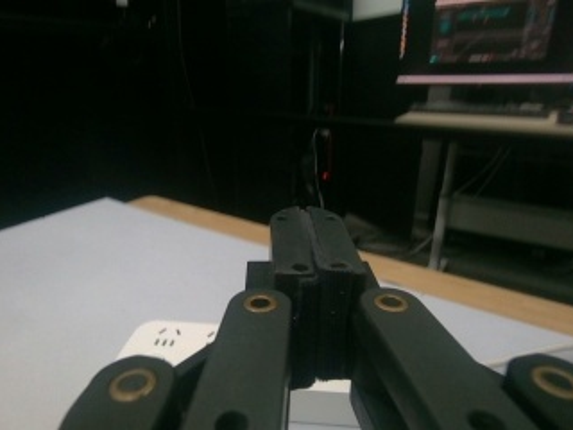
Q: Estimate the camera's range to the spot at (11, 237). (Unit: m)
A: ~0.555 metres
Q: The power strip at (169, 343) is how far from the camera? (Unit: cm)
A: ~30.5 centimetres
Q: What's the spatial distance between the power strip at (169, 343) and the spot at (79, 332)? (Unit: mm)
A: ~119 millimetres
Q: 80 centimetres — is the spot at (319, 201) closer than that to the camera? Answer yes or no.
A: no
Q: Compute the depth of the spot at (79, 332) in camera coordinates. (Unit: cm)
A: ~36.0 centimetres
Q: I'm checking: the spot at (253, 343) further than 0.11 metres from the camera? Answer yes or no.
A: no
